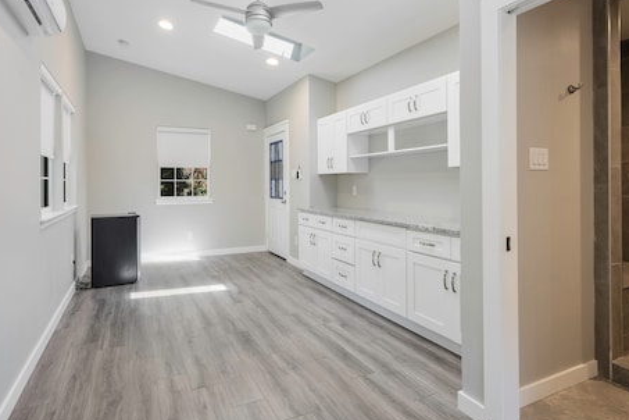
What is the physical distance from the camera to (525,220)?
2082 mm

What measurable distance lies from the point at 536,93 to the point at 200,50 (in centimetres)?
402

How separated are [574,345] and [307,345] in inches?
68.0

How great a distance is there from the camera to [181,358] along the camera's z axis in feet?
8.53

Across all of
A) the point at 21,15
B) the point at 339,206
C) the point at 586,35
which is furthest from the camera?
the point at 339,206

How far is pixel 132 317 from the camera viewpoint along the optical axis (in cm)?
330

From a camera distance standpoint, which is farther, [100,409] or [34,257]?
[34,257]

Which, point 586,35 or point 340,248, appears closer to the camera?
point 586,35

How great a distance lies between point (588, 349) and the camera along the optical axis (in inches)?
96.0

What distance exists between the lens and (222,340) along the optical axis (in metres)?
2.89

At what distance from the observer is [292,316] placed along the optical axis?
3.42 metres

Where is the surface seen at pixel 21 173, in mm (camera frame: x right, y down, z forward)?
(-1843, -233, 2091)

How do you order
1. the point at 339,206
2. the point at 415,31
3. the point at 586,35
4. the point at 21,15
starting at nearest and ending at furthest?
the point at 21,15
the point at 586,35
the point at 415,31
the point at 339,206

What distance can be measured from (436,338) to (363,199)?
2.10m

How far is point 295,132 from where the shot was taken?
527cm

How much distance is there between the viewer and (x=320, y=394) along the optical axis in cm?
221

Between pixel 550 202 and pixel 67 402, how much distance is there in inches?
119

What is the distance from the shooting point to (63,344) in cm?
276

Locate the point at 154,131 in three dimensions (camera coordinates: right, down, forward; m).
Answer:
(-2.64, -1.30, 5.55)

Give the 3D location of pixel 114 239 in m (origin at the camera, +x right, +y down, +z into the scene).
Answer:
(-2.46, 0.35, 4.22)

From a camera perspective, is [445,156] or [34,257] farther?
[445,156]

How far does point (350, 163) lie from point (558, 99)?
94.1 inches

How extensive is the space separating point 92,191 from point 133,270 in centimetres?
176
